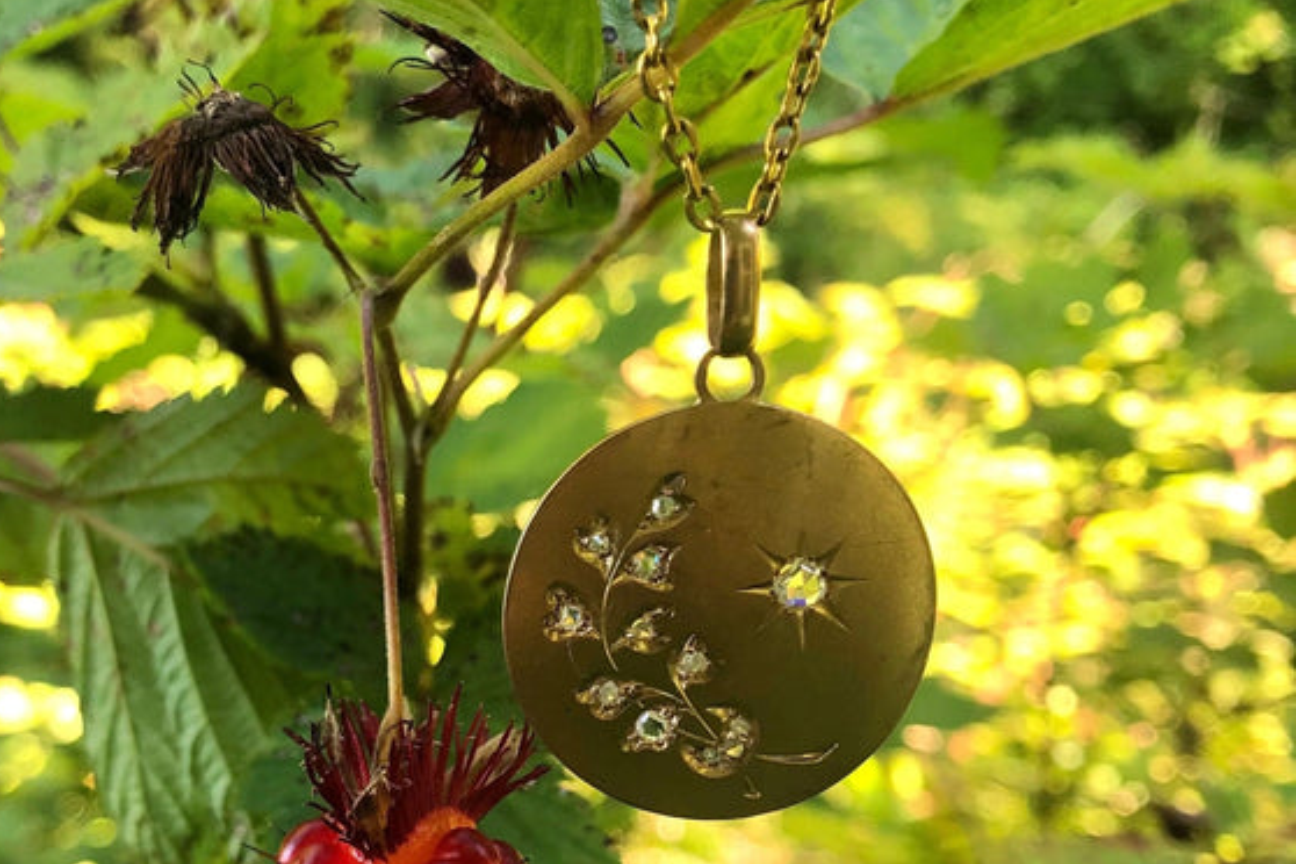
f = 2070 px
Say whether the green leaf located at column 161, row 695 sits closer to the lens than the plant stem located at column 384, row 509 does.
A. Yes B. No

B

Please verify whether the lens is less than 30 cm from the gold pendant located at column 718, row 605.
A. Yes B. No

A

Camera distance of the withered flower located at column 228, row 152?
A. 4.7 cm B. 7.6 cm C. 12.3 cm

C

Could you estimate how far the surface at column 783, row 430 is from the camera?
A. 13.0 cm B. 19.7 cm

A

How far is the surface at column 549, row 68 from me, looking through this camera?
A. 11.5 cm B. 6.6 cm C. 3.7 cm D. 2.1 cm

A

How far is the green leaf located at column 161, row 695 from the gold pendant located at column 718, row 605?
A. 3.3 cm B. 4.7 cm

B

